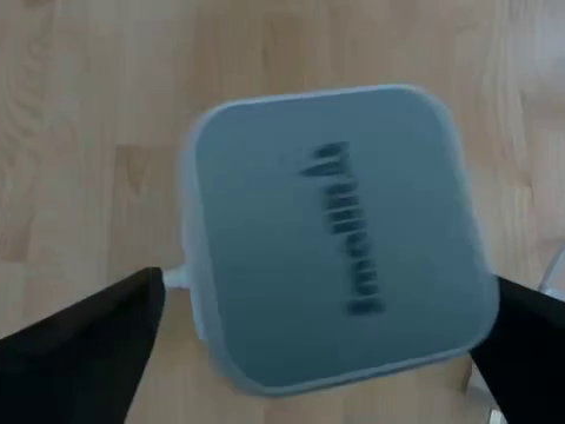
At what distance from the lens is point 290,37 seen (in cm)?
24.6

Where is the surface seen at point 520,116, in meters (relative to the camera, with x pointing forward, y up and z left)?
(0.259, 0.064, -0.159)

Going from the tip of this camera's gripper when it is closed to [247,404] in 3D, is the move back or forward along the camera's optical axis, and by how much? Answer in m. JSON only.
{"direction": "forward", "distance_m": 0.091}

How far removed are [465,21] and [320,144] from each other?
0.258 m

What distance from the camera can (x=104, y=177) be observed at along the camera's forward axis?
0.213 meters

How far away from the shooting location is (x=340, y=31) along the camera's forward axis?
0.827 ft

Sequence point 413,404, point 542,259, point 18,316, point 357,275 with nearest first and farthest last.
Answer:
point 357,275
point 18,316
point 413,404
point 542,259

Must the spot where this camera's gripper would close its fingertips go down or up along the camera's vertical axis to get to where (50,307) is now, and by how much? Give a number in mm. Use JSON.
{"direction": "down", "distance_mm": 32}

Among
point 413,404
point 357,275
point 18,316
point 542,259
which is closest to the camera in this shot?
point 357,275

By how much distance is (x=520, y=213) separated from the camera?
0.245 m

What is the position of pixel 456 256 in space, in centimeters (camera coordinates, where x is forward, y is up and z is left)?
(7.4, -0.8, -3.3)

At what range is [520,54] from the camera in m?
0.268

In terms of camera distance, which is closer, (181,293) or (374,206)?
(374,206)

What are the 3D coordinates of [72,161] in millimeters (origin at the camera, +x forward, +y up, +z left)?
(212, 29, 120)

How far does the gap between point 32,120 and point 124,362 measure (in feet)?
0.631

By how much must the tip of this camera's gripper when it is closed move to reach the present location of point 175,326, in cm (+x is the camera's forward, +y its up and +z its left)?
(9.2, -4.3, 6.3)

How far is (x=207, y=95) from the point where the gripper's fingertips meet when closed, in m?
0.160

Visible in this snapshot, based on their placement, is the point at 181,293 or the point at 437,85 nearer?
the point at 181,293

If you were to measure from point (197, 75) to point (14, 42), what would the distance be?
0.361 ft

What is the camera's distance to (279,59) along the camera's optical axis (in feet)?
0.796

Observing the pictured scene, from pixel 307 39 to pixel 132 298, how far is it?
21.6 cm

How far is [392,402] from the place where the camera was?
8.33 inches

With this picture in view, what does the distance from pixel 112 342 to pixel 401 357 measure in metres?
0.056

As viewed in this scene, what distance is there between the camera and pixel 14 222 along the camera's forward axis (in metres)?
0.202

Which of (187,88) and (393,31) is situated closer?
(187,88)

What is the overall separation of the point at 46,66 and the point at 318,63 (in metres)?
0.166

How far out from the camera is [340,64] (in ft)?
0.813
